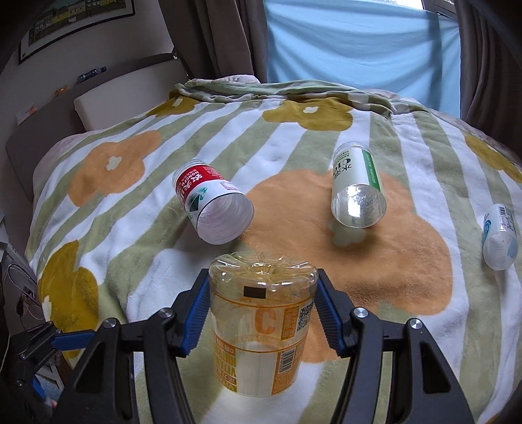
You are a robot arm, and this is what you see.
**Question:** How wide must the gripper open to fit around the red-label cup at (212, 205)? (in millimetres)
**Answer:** around 59 mm

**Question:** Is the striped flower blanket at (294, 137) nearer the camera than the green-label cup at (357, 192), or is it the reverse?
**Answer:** the green-label cup

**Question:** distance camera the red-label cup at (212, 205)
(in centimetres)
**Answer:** around 18.5 cm

